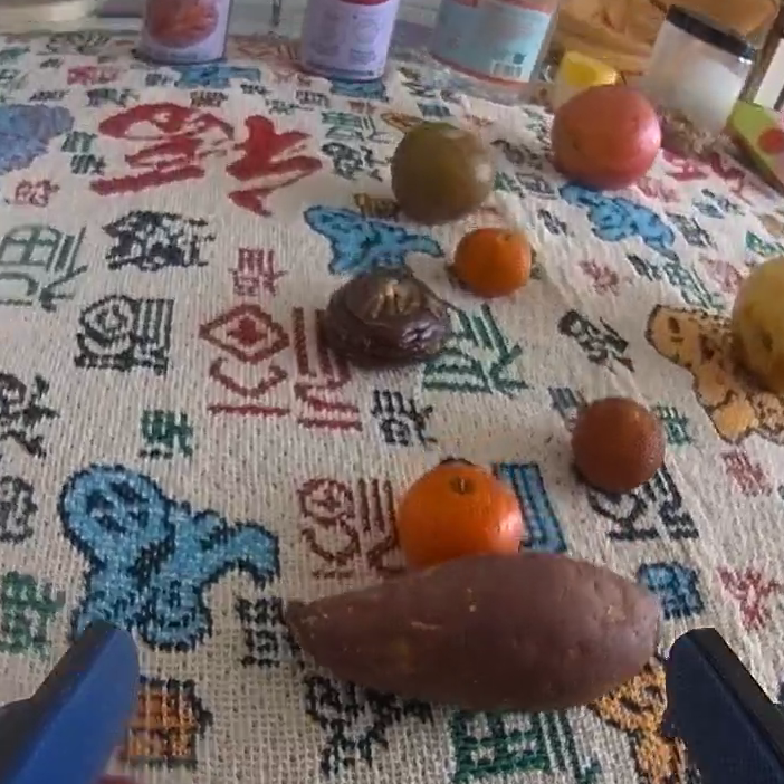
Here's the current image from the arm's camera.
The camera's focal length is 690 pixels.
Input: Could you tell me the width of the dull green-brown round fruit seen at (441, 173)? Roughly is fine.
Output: 5 cm
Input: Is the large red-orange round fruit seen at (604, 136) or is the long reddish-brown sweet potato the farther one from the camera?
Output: the large red-orange round fruit
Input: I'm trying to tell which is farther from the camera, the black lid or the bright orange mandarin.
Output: the black lid
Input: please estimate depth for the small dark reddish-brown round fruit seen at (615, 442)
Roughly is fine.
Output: 21 cm
